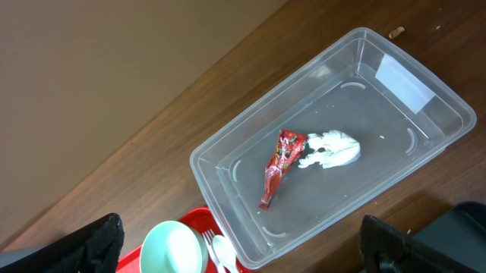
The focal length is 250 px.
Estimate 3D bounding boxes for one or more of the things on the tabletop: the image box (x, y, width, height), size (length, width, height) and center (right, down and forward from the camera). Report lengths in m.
1. clear plastic container: [191, 28, 285, 240], [0.320, 0.191, 0.100], [0.102, 0.021, 0.363] m

